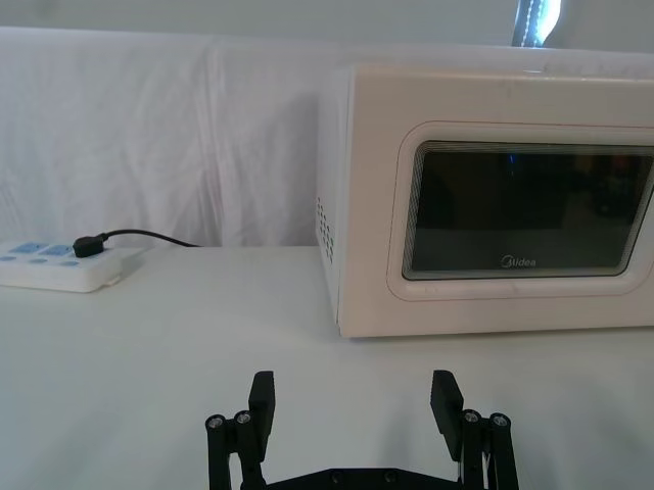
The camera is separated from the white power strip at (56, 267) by 0.477 m.
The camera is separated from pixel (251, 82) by 0.611 m.
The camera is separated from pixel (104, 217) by 0.659 m.
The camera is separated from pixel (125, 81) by 0.593 m.
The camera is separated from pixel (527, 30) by 0.853 m.
